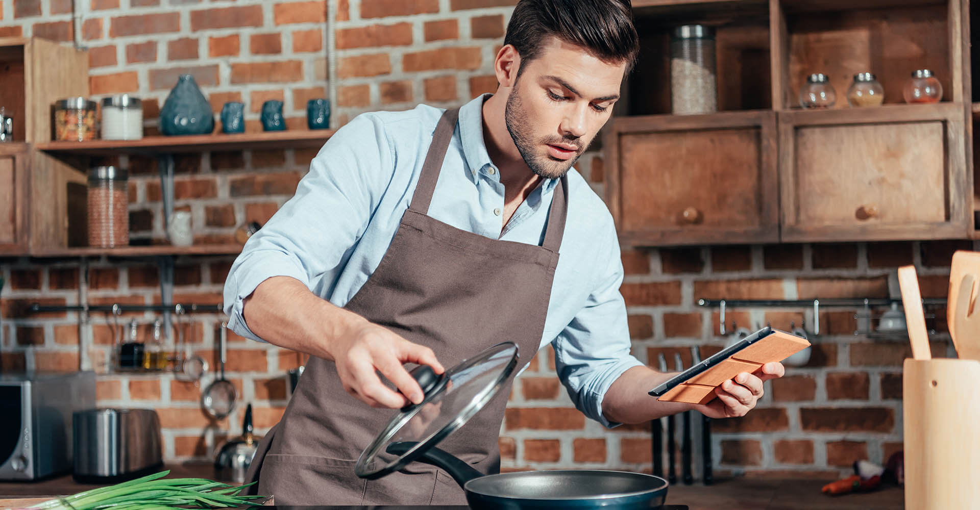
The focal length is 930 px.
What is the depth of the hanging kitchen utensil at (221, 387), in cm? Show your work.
Edges: (219, 323), (219, 420)
Real size ≈ 29.3 cm
Size in pixels = 420 - 323 = 97 px
Distance from the camera = focal length * real size / size in pixels = 930 * 29.3 / 97 = 280.9 cm
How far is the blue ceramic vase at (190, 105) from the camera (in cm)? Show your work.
Edges: (186, 74), (186, 135)
Real size ≈ 17.4 cm
Size in pixels = 135 - 74 = 61 px
Distance from the camera = focal length * real size / size in pixels = 930 * 17.4 / 61 = 265.3 cm
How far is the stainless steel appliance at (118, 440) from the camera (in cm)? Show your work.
Edges: (73, 445), (162, 445)
Real size ≈ 24.6 cm
Size in pixels = 162 - 73 = 89 px
Distance from the camera = focal length * real size / size in pixels = 930 * 24.6 / 89 = 257.1 cm
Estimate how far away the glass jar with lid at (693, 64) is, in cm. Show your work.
Edges: (692, 24), (694, 114)
Real size ≈ 22.6 cm
Size in pixels = sqrt((694 - 692)^2 + (114 - 24)^2) = 90 px
Distance from the camera = focal length * real size / size in pixels = 930 * 22.6 / 90 = 233.5 cm
